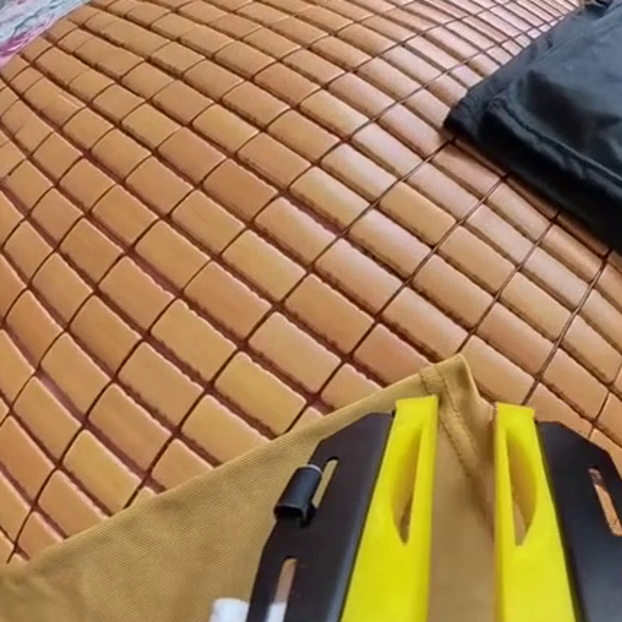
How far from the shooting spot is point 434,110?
225mm

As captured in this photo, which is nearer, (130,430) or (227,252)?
(130,430)

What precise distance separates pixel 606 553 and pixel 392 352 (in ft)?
0.407

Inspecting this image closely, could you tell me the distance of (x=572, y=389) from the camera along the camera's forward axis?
0.162 meters

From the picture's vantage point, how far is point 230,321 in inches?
7.05

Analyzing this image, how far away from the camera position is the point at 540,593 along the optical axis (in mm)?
50

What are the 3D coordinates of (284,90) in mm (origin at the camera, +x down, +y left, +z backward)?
(-127, 24, -230)

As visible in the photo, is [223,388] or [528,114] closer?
[223,388]

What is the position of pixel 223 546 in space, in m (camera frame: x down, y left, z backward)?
(0.087, 0.040, -0.146)

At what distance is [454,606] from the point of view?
0.129 m

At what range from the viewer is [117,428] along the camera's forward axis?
165mm

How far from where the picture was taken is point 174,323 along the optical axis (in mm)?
180

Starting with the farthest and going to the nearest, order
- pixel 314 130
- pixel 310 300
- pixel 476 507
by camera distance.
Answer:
pixel 314 130
pixel 310 300
pixel 476 507

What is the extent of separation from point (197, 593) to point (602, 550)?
5.89 inches

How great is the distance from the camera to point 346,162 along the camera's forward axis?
209 millimetres

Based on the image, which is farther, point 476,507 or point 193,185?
point 193,185

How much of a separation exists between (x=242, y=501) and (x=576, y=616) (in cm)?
13.1

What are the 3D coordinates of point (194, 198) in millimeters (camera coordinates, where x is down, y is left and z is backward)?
(-55, 59, -203)

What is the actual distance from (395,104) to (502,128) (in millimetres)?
63

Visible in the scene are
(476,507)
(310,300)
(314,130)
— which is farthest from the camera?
(314,130)

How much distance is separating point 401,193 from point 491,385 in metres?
0.105

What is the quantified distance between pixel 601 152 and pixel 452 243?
0.358 ft

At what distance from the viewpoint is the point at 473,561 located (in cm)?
13.6
